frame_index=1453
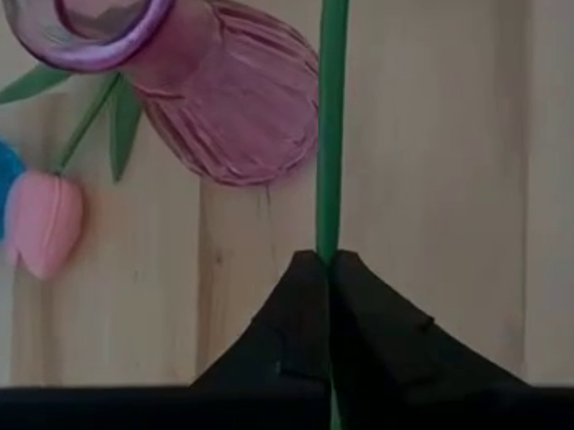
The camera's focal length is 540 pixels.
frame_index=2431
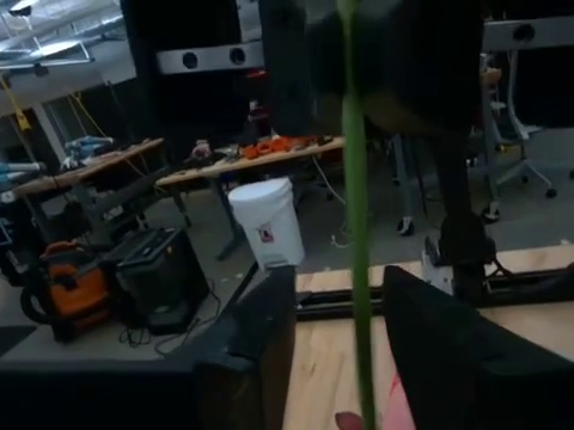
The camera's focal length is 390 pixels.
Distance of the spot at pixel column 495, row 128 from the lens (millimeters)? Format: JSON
{"estimate_mm": 2768}
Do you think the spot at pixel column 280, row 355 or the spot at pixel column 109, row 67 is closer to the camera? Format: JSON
{"estimate": "spot at pixel column 280, row 355"}
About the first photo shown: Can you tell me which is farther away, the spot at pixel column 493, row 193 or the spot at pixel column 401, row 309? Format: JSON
{"estimate": "spot at pixel column 493, row 193"}
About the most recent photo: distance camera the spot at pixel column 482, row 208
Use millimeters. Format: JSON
{"estimate_mm": 2741}
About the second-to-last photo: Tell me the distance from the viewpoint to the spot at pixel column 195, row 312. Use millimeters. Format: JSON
{"estimate_mm": 244}
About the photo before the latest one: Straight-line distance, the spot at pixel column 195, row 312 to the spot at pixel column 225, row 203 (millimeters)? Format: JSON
{"estimate_mm": 51}
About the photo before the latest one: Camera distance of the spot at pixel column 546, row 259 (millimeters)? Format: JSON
{"estimate_mm": 220}
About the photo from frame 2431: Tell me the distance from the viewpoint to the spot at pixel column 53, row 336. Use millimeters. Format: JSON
{"estimate_mm": 2833}
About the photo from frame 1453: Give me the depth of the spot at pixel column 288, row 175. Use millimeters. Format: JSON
{"estimate_mm": 236}
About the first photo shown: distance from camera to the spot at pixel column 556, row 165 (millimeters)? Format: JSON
{"estimate_mm": 219}
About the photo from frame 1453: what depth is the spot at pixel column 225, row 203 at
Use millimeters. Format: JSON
{"estimate_mm": 241}
